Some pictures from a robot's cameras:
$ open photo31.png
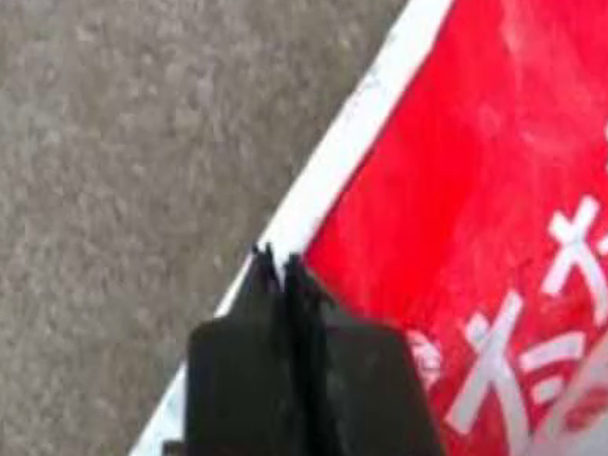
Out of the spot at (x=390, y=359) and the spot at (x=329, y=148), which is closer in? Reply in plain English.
The spot at (x=390, y=359).
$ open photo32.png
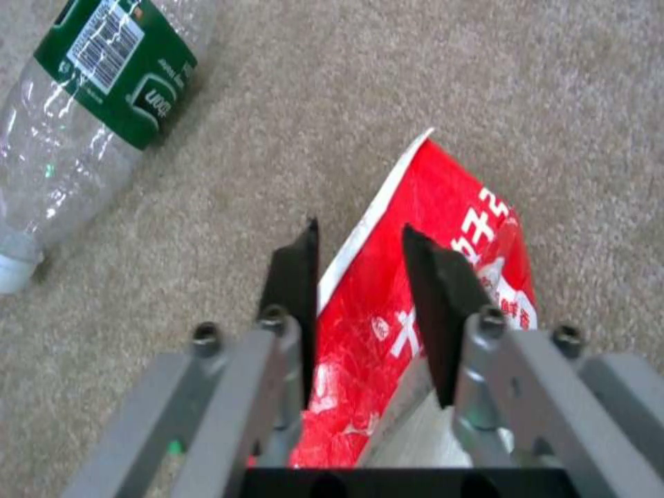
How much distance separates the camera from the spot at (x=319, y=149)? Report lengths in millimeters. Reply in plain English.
That's 197 mm.
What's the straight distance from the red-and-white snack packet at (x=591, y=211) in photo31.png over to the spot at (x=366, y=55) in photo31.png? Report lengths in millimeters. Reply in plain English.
Straight line: 50 mm.
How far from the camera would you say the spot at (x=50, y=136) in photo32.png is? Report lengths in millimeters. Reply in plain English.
About 173 mm from the camera.
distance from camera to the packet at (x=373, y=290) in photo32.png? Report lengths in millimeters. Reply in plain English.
Maybe 155 mm.
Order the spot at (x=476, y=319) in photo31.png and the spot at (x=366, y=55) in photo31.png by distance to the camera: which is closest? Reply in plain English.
Pretty sure it's the spot at (x=476, y=319) in photo31.png.
